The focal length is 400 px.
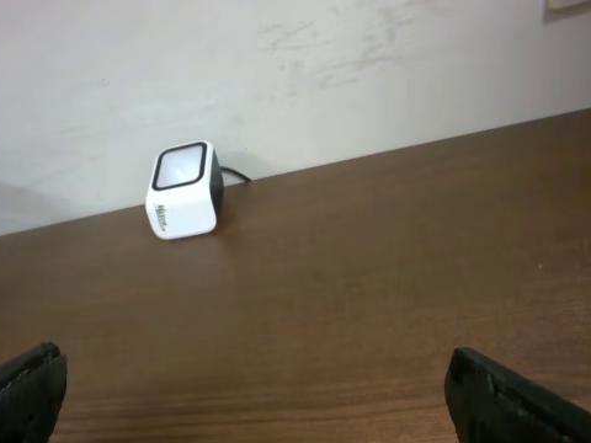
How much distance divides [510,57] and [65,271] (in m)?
0.665

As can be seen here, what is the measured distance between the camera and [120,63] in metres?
0.542

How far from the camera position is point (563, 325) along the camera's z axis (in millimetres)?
294

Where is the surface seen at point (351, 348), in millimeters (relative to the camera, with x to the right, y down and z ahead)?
(42, 97, 310)

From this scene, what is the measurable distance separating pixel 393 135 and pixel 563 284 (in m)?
0.340

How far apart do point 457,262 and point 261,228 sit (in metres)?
0.226

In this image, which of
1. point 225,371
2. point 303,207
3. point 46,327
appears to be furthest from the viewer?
point 303,207

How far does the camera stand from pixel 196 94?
56.8 cm

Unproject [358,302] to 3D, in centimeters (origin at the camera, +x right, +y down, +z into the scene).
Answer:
(5.4, 7.0, 35.2)

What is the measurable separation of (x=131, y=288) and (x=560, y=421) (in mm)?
444

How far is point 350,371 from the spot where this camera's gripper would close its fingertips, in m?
0.218

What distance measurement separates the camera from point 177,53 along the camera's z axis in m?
0.540

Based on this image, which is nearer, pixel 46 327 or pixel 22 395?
pixel 22 395

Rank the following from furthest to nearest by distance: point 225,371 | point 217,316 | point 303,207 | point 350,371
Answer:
1. point 303,207
2. point 217,316
3. point 225,371
4. point 350,371

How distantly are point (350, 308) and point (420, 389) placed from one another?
0.303ft

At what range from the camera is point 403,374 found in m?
0.283

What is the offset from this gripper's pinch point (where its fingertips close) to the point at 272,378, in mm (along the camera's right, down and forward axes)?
(-7, 84, 206)

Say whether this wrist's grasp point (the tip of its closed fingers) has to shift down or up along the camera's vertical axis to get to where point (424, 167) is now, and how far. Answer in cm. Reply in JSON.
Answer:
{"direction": "up", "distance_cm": 10.5}

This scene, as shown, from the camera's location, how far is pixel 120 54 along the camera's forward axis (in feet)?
1.760

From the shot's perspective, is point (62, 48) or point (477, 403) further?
point (62, 48)

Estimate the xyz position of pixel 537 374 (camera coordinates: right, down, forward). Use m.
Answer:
(0.151, 0.096, 0.266)

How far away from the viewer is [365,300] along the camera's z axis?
0.352 metres

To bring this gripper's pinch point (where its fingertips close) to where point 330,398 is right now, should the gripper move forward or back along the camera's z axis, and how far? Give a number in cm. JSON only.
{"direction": "forward", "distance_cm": 18.4}

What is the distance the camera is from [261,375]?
0.303 meters

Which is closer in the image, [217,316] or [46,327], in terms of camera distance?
[217,316]

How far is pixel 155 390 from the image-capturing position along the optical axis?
31.0 cm

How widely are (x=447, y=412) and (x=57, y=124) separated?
24.56 inches
